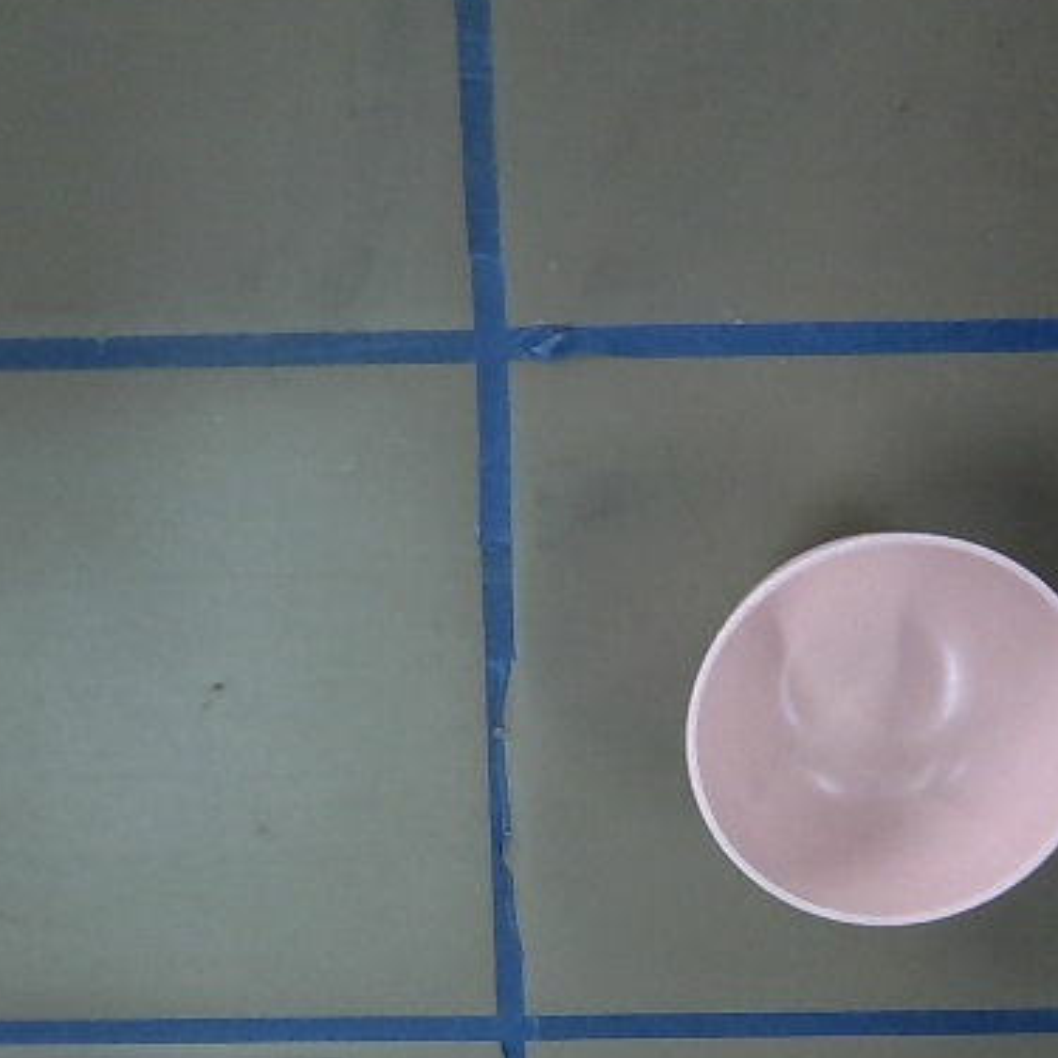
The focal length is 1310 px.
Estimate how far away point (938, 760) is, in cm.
42.2
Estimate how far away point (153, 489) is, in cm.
40.8
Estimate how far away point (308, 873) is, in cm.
44.4
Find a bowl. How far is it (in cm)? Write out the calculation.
Location: (898, 712)
Edge pixels: (895, 534), (895, 923)
Size in pixels = 923 - 534 = 389 px
Actual size ≈ 11.6 cm
Distance from the camera = focal length · actual size / size in pixels = 1310 · 11.6 / 389 = 39.1 cm
